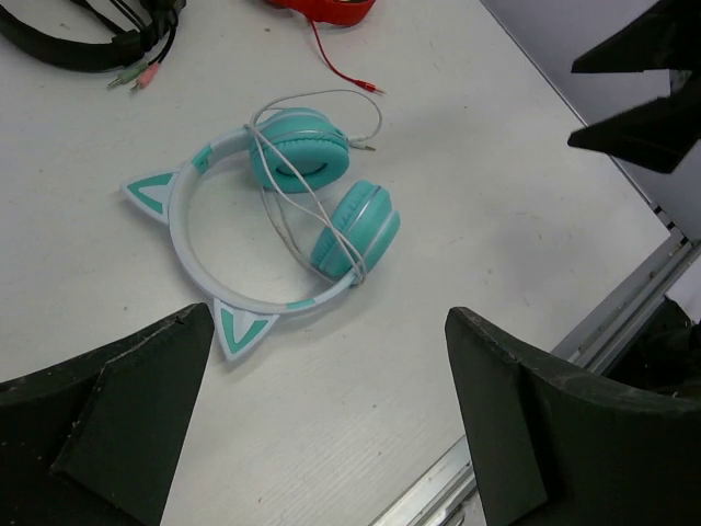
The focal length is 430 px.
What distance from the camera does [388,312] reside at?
1.347 ft

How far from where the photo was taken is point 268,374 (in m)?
0.35

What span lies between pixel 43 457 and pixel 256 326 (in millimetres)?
279

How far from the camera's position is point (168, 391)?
11.4 centimetres

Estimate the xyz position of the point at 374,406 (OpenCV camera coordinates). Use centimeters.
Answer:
(2.7, 12.0, 37.1)

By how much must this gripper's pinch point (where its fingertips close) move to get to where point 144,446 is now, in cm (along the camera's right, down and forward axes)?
(-4.2, 2.6, -4.8)

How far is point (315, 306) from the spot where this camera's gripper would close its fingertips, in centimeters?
21.5

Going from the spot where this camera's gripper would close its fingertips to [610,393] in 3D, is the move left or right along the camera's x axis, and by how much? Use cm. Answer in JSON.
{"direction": "right", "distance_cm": 5.1}

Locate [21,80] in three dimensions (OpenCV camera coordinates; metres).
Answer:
(-0.283, -0.165, 0.375)

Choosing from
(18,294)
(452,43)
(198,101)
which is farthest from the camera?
(452,43)

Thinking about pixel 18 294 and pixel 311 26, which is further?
pixel 311 26

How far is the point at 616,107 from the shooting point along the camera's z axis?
2.174 feet

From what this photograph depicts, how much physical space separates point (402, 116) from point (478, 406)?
460 mm

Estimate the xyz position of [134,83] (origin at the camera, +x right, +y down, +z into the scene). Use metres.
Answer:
(-0.201, -0.177, 0.412)

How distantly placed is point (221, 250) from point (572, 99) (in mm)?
640

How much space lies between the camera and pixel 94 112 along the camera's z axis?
0.39 m

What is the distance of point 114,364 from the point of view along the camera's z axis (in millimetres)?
93

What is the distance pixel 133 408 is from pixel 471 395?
0.289 feet

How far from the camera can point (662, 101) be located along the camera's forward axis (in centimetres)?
30.5

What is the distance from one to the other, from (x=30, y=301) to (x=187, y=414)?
0.26 meters

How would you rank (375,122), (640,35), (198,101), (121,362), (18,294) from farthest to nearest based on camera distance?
(375,122) → (198,101) → (640,35) → (18,294) → (121,362)

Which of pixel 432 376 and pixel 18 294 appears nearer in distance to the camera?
pixel 18 294

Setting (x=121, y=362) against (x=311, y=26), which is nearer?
(x=121, y=362)

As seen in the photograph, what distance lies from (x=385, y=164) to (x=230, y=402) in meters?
0.30

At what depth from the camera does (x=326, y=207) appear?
17.04 inches

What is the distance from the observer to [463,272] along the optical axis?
46.0cm

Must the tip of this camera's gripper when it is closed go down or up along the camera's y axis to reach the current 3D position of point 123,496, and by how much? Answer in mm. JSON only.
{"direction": "down", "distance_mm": 33}
